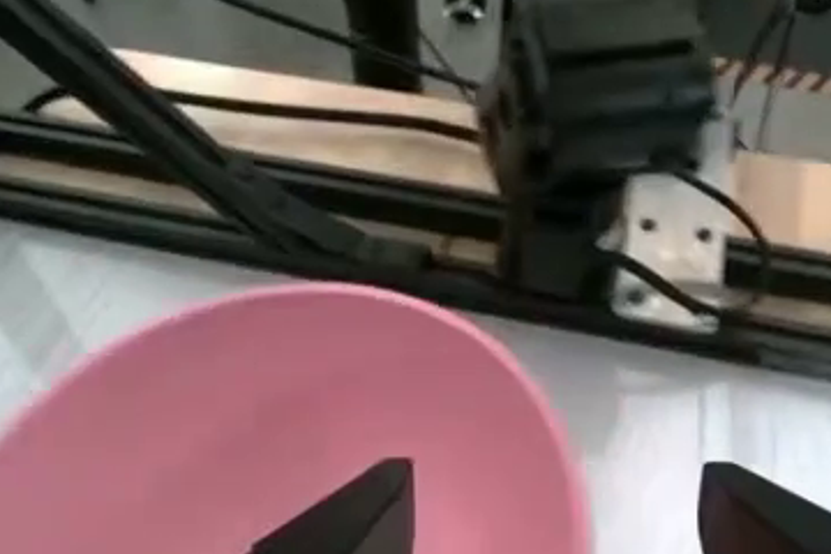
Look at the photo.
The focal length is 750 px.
**The pink bowl seen at (236, 502): nearer than 20 centimetres to the end effector's fingertips?**
Yes

